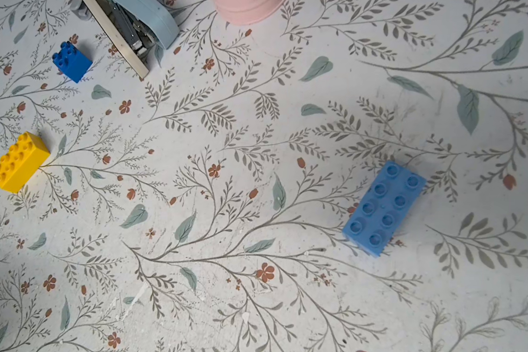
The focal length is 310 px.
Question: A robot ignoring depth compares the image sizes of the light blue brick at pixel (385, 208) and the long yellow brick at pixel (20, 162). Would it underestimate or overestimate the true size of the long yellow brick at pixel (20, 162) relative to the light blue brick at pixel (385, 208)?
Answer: Underestimate.

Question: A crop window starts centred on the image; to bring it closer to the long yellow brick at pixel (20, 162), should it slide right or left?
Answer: Left.

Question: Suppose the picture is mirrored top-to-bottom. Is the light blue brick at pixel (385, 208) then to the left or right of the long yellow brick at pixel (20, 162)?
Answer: Right.

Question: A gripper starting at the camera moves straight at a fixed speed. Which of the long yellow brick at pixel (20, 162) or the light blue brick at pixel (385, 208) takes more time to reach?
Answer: The long yellow brick.

